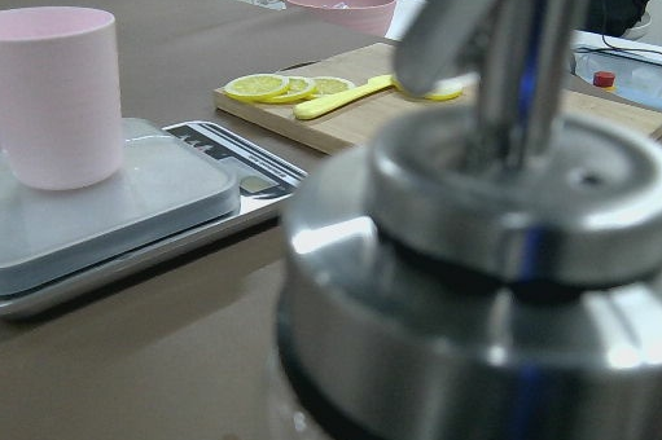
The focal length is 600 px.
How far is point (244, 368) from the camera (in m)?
0.273
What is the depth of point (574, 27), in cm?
11.1
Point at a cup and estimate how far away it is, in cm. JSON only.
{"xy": [39, 64], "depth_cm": 28.0}
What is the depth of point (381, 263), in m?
0.134
